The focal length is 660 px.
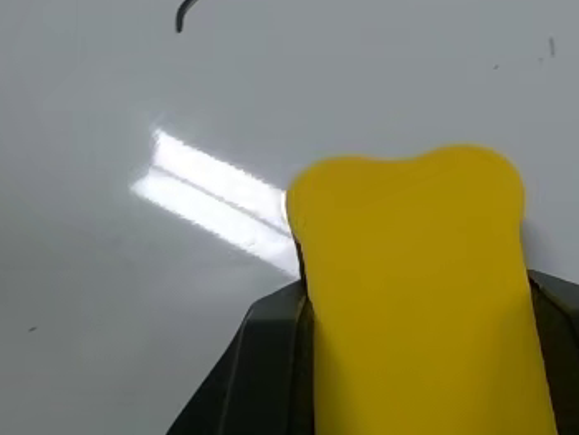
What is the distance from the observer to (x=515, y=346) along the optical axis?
84 mm

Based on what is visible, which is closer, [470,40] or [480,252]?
[480,252]

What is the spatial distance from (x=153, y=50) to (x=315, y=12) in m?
0.034

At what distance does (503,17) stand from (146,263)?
84 mm

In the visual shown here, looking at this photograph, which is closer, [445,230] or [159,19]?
[445,230]

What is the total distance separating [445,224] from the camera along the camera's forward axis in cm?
9.5

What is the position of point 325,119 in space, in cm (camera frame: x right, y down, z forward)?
(0.7, -1.9, 12.6)

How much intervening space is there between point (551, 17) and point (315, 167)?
0.202 feet

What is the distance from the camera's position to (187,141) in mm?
129

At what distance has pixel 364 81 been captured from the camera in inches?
5.03

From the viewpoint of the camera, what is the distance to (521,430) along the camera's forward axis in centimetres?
7.8

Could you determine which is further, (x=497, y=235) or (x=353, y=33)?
(x=353, y=33)

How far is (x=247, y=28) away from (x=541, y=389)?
92 millimetres

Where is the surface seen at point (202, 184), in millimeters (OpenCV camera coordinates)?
(-16, -6, 125)

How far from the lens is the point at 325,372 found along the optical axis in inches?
3.34

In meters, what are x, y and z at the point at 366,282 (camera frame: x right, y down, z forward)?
(0.011, 0.009, 0.091)

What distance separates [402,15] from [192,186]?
5.4cm

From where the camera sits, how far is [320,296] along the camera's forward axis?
91 mm

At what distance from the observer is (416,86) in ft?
0.412

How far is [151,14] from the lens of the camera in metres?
0.142

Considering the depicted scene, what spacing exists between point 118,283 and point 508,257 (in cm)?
6.9
